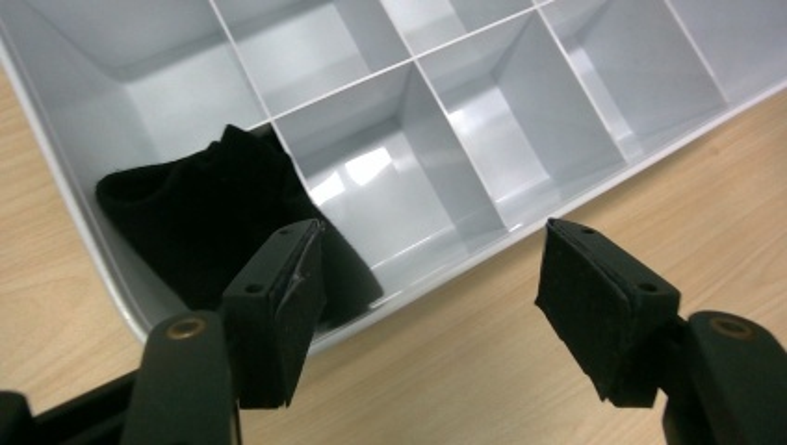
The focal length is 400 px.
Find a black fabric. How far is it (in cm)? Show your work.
Pixel: (197, 208)
Endpoints: (173, 287), (305, 193)
Size in pixels = √((305 - 173)² + (287 - 193)²) = 162 px
Physical size ≈ 5.4 cm
Depth = focal length × physical size / size in pixels = 400 × 5.4 / 162 = 13.3 cm
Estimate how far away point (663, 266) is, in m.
0.230
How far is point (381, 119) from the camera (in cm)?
20.6
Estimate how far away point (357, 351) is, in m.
0.195
